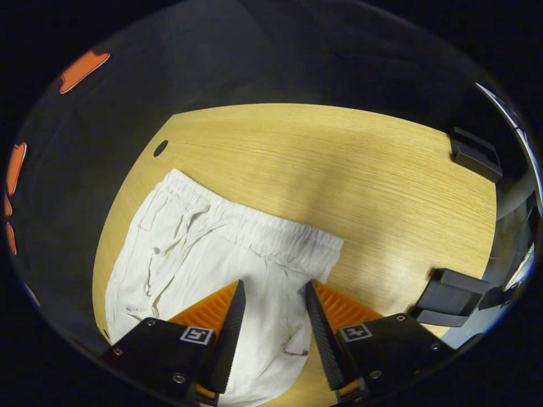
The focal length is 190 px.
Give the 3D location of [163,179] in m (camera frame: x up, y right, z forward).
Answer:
(0.048, -0.184, 0.269)

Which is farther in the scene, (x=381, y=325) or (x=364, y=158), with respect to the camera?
(x=364, y=158)

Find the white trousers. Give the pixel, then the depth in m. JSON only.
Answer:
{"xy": [223, 254], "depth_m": 0.174}

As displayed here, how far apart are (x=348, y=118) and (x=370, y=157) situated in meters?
0.08

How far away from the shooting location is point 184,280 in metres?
0.18

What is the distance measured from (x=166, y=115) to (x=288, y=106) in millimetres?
440

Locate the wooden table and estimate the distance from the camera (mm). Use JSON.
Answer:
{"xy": [359, 169], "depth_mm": 168}

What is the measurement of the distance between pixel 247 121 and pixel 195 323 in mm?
308

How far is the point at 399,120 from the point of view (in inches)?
6.65

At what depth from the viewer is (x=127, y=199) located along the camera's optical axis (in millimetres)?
341

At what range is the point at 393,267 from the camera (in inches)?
4.70

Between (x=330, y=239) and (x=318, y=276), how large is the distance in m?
0.04

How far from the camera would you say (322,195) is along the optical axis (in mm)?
172

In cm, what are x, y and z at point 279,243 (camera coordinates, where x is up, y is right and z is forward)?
(-4.1, 0.7, 15.7)

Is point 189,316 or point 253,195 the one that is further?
point 253,195

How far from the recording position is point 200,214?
20.9 cm

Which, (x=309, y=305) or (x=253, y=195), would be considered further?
(x=253, y=195)

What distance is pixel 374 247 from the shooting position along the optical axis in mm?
134

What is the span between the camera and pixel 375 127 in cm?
18.0
